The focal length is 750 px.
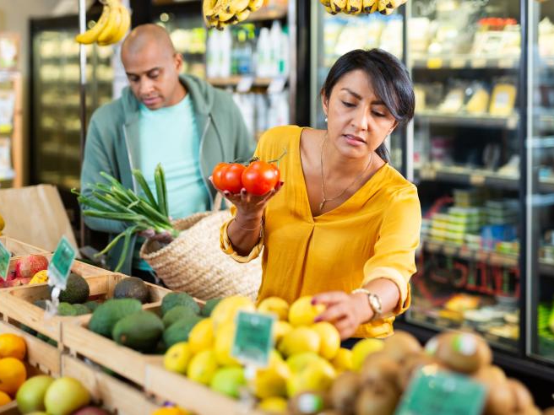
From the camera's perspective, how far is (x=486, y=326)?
166 inches

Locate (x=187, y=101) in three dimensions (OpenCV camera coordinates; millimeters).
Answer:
(-405, -478, 3385)

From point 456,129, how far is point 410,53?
542mm

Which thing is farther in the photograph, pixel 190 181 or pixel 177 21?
pixel 177 21

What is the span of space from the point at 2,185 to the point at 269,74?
292 cm

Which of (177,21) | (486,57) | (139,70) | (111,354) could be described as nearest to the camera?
(111,354)

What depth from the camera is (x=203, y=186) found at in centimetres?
333

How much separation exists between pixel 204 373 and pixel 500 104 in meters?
3.17

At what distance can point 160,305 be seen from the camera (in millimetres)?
1898

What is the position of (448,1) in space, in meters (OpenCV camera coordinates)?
(0.99, -1.20, 4.34)

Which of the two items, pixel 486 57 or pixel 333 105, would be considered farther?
pixel 486 57

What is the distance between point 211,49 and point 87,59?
6.39 feet

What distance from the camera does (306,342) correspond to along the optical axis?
55.1 inches

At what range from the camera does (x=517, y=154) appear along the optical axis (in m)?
4.07

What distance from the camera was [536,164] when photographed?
3.82 m

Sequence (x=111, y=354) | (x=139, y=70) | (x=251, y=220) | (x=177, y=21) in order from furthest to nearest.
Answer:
(x=177, y=21) → (x=139, y=70) → (x=251, y=220) → (x=111, y=354)

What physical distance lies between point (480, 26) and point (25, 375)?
3223 millimetres

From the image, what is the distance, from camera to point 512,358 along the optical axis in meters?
3.92

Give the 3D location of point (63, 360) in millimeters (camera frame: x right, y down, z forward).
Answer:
(-489, 351, 1725)

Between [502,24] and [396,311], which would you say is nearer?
[396,311]

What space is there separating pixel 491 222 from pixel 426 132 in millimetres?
709

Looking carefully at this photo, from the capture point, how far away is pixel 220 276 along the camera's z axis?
8.62ft

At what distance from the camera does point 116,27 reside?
3509 millimetres
